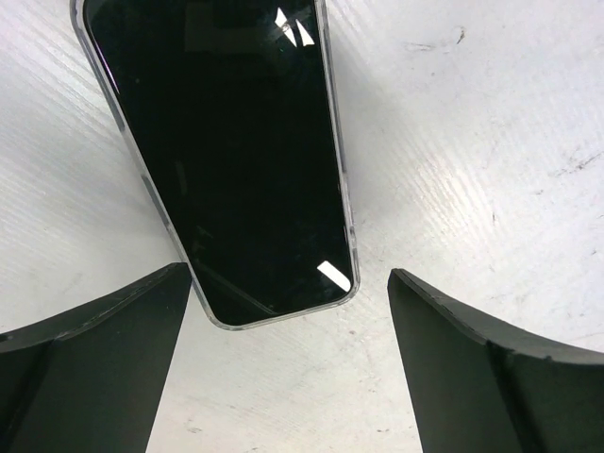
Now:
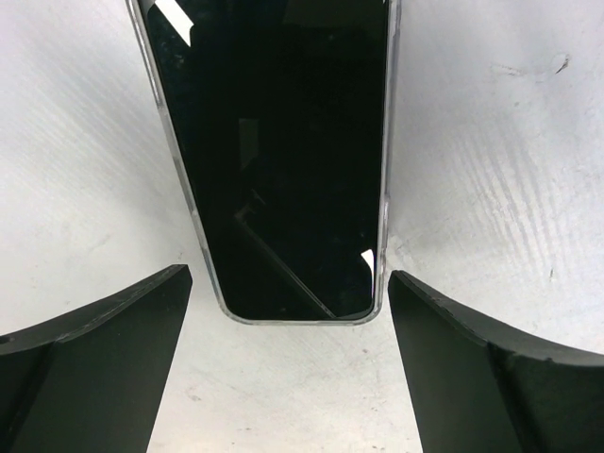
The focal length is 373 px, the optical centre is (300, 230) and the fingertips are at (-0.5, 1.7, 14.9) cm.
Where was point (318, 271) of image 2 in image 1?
[297, 259]
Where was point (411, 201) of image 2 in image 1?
[365, 177]
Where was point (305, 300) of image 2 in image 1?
[289, 292]
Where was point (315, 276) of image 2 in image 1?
[295, 266]
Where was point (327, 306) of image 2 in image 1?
[310, 293]
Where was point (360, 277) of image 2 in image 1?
[335, 257]
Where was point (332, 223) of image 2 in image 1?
[302, 210]
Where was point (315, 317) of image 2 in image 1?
[300, 308]
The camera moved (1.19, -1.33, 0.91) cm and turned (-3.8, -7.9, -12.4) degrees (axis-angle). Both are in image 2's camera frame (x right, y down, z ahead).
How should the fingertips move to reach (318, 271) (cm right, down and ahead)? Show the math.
Same point in image 1: (297, 259)
Lens distortion: small
With the camera's turn undone = (297, 259) rotated by (3.8, 7.9, 12.4) degrees = (345, 239)
Parallax in y = 239 − 271 = -32 px
Pixels from centre = 239 − 230 = 9 px
Depth = (focal length × move down − pixels from centre × move ahead) / parallax = (373 × (-1.33) − 9 × 0.91) / (-32) = (-496.09 − 8.19) / (-32) = -504.28 / (-32) = 15.8 cm
Right of the camera = (x − centre x) × depth / focal length = (318 − 300) × 15.8 / 373 = 0.8 cm
Down from the camera = (y − centre y) × depth / focal length = (271 − 230) × 15.8 / 373 = 1.7 cm
From the fingertips = (right, down, depth) − fingertips = (0.8, 1.7, 15.8) − (-0.5, 1.7, 14.9) = (1.3, 0.0, 0.9) cm
Between the fingers? maybe
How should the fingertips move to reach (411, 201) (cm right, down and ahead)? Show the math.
Same point in image 1: (365, 177)
Lens distortion: small
With the camera's turn undone = (365, 177) rotated by (3.8, 7.9, 12.4) degrees = (434, 171)
Parallax in y = 171 − 201 = -30 px
Pixels from centre = 171 − 230 = -59 px
Depth = (focal length × move down − pixels from centre × move ahead) / parallax = (373 × (-1.33) − (-59) × 0.91) / (-30) = (-496.09 − (-53.69)) / (-30) = -442.4 / (-30) = 14.7 cm
Right of the camera = (x − centre x) × depth / focal length = (411 − 300) × 14.7 / 373 = 4.4 cm
Down from the camera = (y − centre y) × depth / focal length = (201 − 230) × 14.7 / 373 = -1.1 cm
From the fingertips = (right, down, depth) − fingertips = (4.4, -1.1, 14.7) − (-0.5, 1.7, 14.9) = (4.9, -2.8, -0.2) cm
Between the fingers? no
